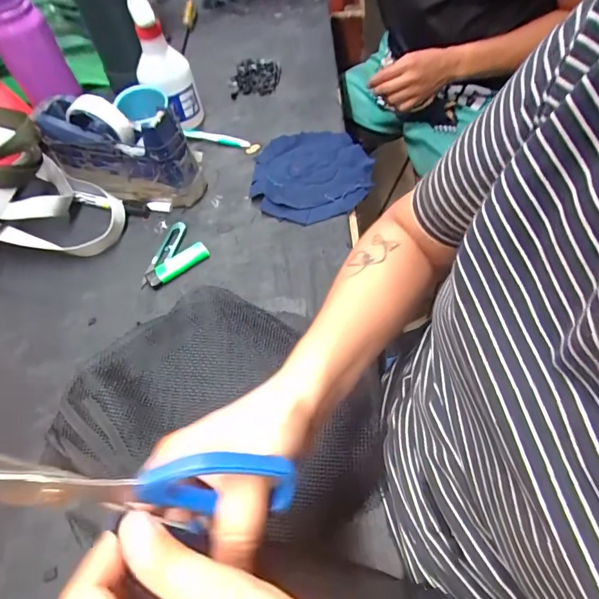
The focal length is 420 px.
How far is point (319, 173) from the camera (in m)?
0.586
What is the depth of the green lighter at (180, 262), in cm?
52.4
